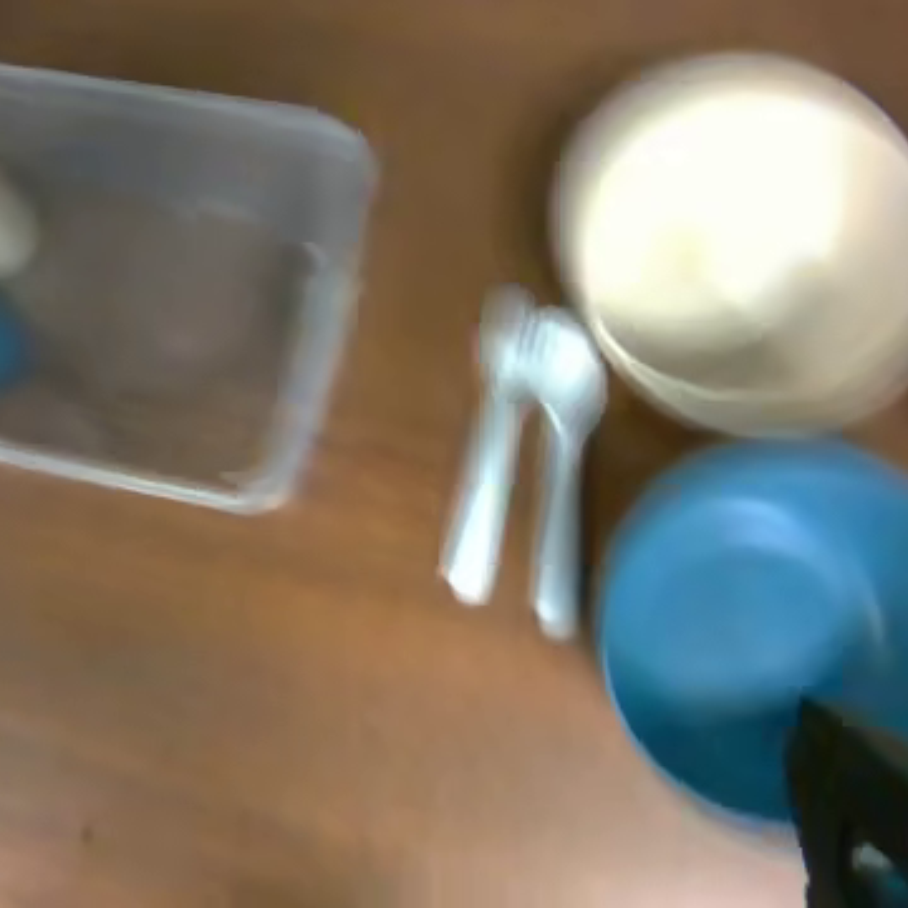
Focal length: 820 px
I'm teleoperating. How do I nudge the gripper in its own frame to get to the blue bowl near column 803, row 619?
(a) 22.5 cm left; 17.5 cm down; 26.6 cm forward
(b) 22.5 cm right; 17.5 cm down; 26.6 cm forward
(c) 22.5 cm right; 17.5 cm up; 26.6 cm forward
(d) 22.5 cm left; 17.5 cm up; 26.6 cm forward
b
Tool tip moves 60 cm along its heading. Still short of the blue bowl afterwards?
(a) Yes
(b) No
b
